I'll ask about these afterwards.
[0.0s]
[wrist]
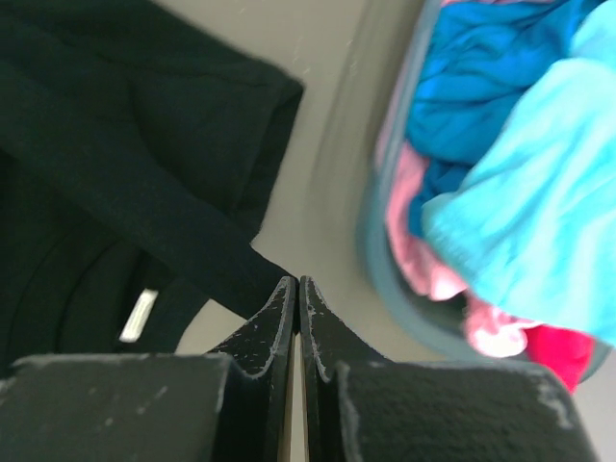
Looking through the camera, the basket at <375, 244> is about 21.8 cm away.
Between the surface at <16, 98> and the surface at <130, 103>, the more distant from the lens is the surface at <130, 103>.
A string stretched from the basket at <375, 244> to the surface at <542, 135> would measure 11.7 cm.
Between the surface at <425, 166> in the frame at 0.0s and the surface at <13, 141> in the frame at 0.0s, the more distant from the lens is the surface at <425, 166> in the frame at 0.0s.
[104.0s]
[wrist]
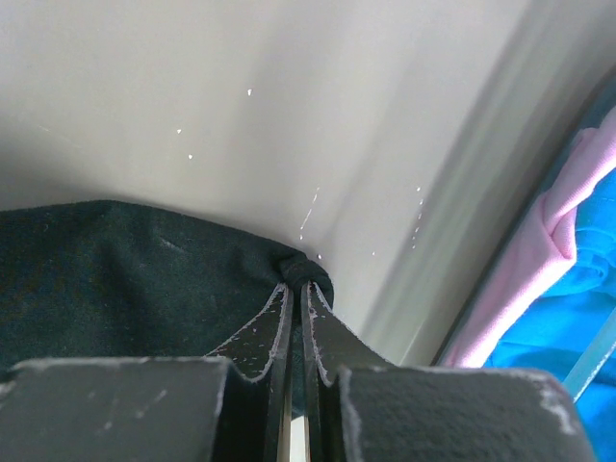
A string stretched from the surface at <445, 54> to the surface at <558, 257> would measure 8.6 cm.
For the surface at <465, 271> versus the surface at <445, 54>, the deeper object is the surface at <465, 271>.
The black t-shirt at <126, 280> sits 12.9 cm from the camera.
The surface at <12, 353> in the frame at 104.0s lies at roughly 12.2 cm from the camera.
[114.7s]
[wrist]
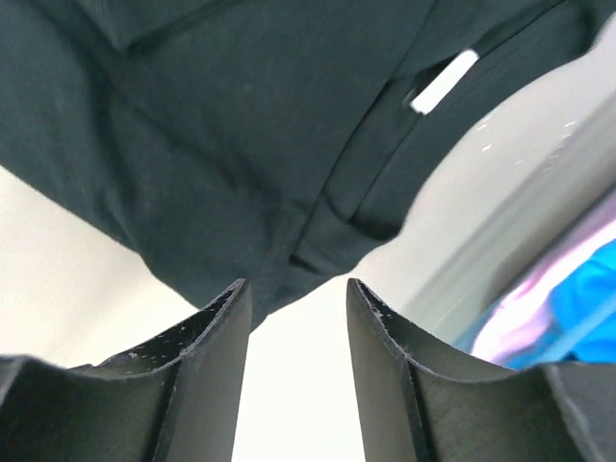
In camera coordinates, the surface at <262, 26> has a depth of 15.5 cm.
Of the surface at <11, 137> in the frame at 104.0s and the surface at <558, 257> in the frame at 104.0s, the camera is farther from the surface at <558, 257> in the frame at 104.0s.
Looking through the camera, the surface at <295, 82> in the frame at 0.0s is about 28.3 cm away.
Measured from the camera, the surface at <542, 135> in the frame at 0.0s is 21.8 cm away.
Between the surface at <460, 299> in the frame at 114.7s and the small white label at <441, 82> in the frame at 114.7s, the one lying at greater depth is the surface at <460, 299> in the frame at 114.7s.
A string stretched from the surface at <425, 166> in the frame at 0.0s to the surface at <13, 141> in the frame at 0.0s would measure 26.7 cm.
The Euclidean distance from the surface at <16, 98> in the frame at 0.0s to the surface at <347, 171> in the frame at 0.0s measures 21.1 cm.
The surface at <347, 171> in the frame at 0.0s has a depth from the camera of 30.1 cm.
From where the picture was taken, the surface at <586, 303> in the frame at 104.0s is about 15.6 cm away.
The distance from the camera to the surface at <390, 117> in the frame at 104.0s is 14.0 cm.
